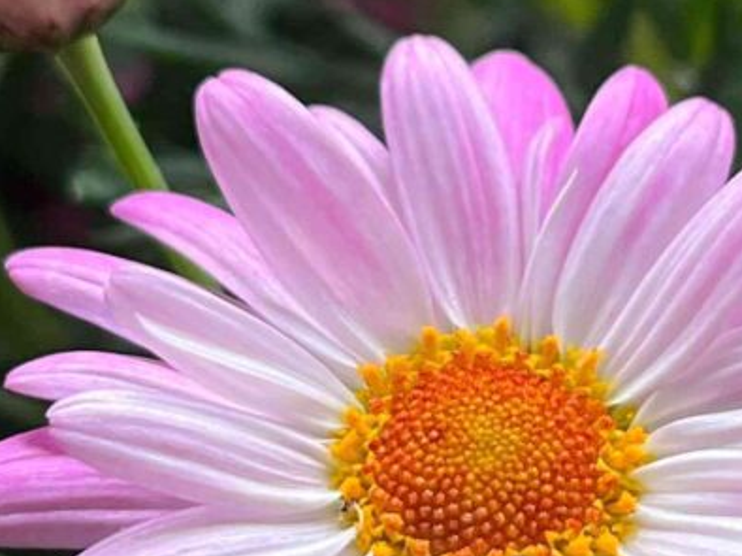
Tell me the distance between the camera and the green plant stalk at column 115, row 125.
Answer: 175 mm from the camera.
